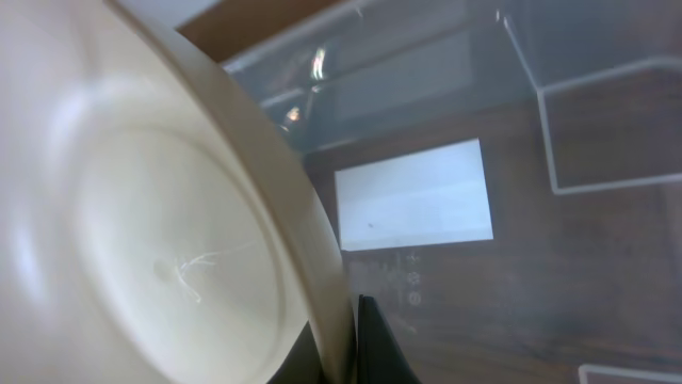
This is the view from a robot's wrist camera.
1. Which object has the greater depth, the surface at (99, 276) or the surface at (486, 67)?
the surface at (486, 67)
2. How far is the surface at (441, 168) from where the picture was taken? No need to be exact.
roughly 26 cm
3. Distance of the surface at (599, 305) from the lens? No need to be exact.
roughly 20 cm
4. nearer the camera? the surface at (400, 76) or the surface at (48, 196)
the surface at (48, 196)
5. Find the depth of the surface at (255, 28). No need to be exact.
roughly 40 cm
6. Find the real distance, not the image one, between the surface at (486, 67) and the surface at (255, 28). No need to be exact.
roughly 28 cm
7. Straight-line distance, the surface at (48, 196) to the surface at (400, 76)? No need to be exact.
roughly 25 cm
